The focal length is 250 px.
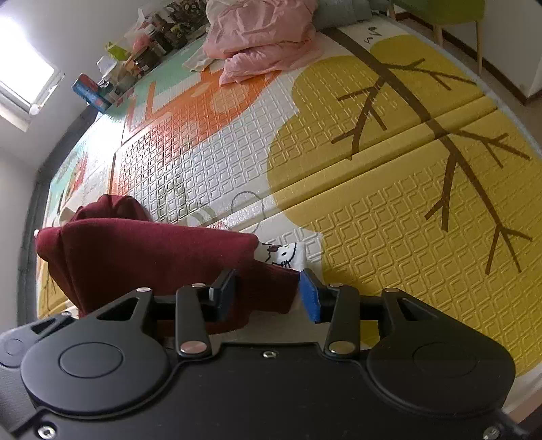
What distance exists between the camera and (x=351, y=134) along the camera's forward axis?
244 mm

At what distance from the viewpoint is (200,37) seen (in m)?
0.55

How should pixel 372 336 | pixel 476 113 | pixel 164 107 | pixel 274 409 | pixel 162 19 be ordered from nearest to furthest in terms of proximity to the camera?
pixel 274 409 → pixel 372 336 → pixel 476 113 → pixel 164 107 → pixel 162 19

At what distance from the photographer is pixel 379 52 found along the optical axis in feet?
0.89

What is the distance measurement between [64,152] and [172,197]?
1.70m

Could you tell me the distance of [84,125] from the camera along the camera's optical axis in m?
1.22

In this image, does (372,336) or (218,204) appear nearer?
(372,336)

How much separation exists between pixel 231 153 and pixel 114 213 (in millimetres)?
183

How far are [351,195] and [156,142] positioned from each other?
12.92 inches

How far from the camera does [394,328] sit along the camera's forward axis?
0.206 feet

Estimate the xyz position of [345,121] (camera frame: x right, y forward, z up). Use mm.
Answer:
(80, 252, 103)

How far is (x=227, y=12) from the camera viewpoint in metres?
0.33

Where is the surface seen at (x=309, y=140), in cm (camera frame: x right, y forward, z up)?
(4.1, 26.2, 8.2)

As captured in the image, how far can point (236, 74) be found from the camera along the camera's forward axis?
339 millimetres

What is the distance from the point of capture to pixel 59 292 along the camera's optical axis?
0.40m

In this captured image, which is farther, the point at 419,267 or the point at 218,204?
the point at 218,204

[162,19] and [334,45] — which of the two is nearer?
[334,45]

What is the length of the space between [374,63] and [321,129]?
0.13 metres

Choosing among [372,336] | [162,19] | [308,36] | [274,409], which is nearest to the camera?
[274,409]

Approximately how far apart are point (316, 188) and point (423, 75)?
20.3 cm

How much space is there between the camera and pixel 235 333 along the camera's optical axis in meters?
0.22

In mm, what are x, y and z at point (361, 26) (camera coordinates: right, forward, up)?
(147, 306, 309)

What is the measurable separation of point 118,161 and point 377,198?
0.46 m
